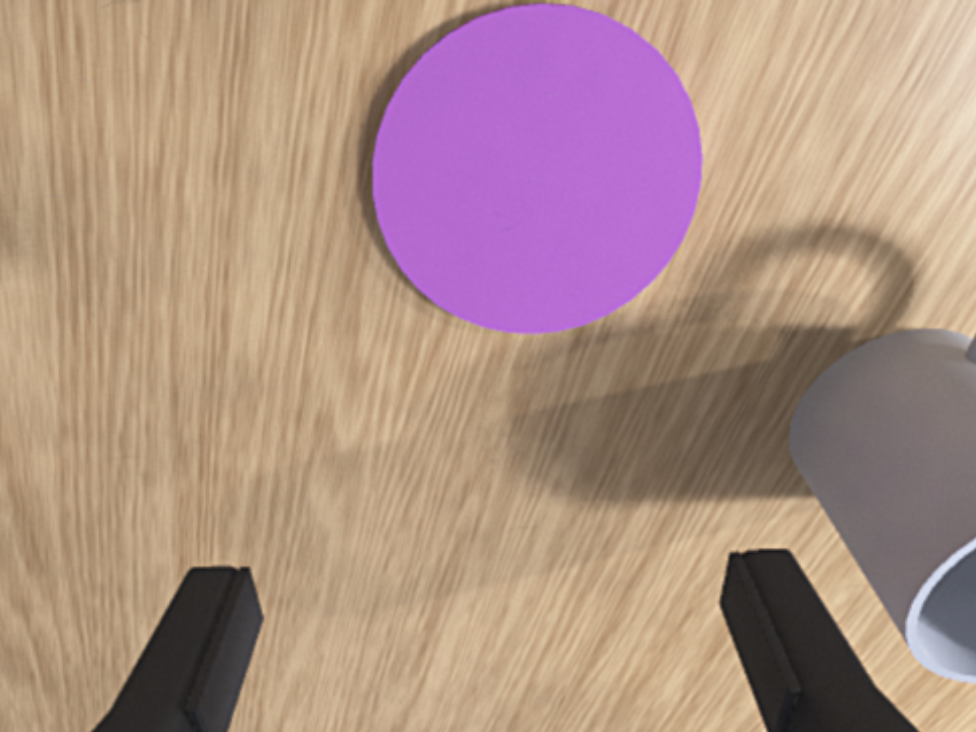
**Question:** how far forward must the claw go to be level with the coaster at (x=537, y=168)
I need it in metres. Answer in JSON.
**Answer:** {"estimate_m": 0.130}

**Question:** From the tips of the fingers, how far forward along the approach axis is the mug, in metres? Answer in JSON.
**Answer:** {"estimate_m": 0.074}

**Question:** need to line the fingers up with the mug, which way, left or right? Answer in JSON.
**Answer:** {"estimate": "right"}

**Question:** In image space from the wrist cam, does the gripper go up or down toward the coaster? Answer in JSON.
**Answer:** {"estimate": "up"}

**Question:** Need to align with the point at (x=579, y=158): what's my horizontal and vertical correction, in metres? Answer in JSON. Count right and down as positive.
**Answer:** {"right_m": 0.029, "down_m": -0.041}

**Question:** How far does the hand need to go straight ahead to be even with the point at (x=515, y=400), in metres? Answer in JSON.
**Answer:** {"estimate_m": 0.137}

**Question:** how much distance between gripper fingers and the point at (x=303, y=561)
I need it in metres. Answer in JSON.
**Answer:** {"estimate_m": 0.205}

